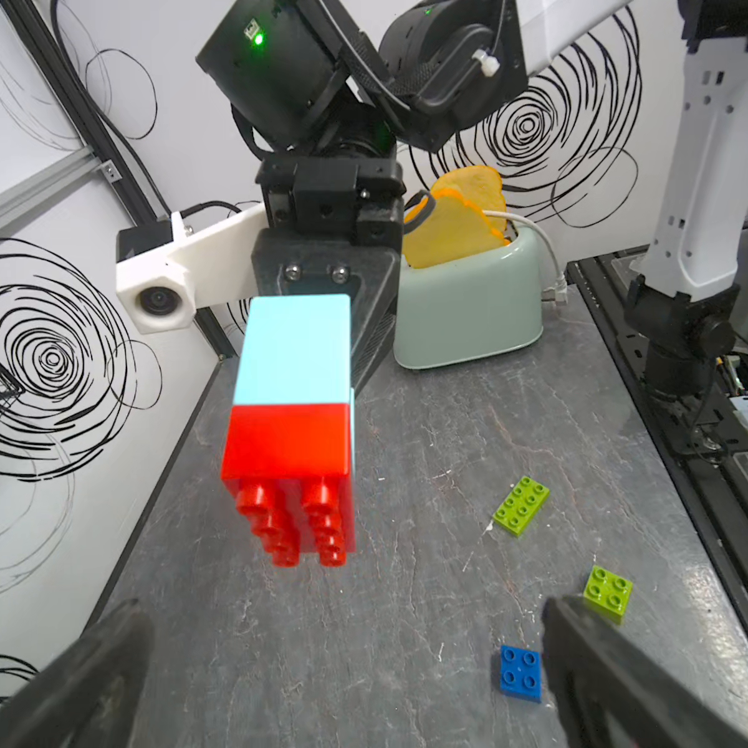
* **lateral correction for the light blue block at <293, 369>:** Left.
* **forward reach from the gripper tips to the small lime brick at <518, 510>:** 28.9cm.
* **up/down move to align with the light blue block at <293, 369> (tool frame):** 3.8cm up.
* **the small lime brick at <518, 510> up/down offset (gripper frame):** 24.5cm down.
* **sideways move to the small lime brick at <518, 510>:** 19.1cm to the right.
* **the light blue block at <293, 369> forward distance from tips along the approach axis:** 4.0cm.
